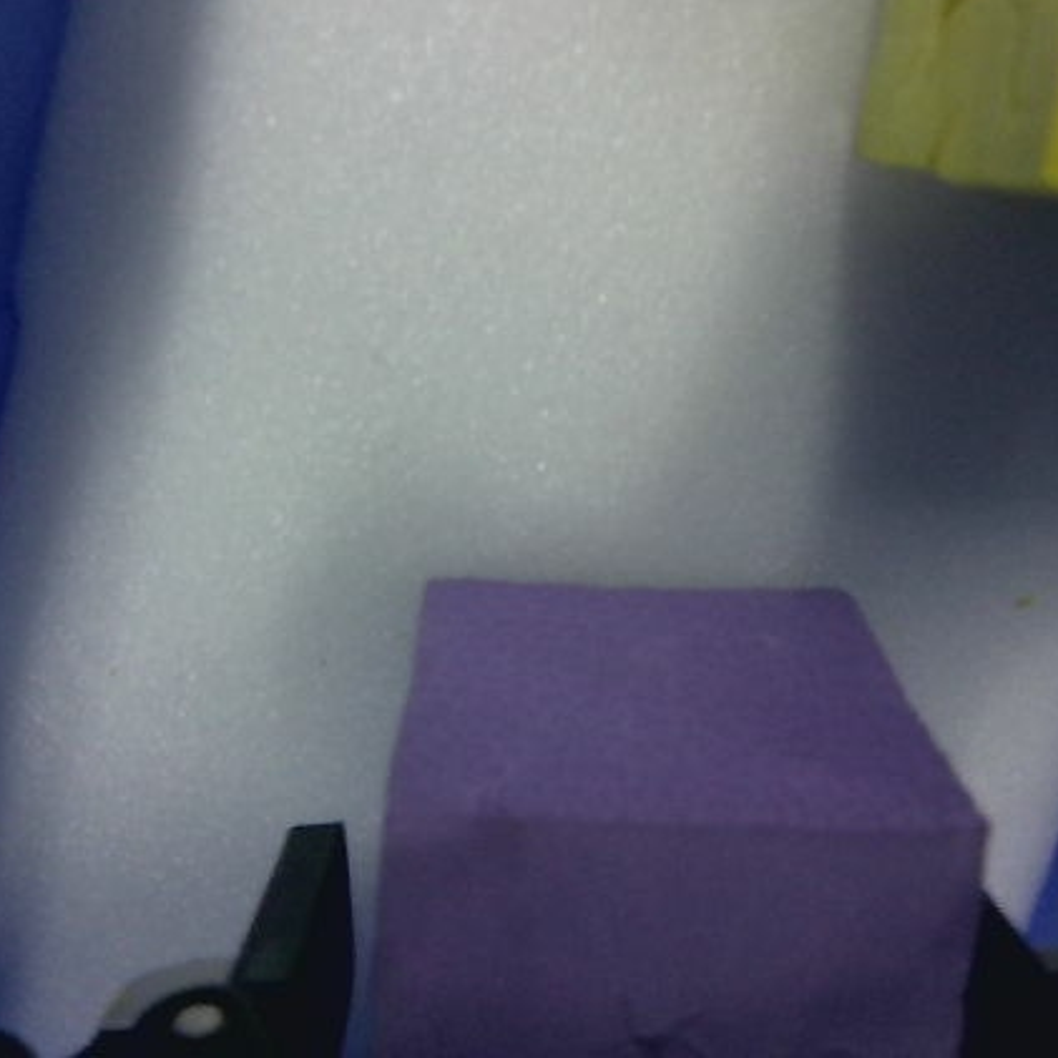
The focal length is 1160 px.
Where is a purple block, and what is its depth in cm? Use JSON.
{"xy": [672, 820], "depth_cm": 11.2}
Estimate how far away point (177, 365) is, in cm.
16.1
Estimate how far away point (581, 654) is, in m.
0.14
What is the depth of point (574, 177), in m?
0.15
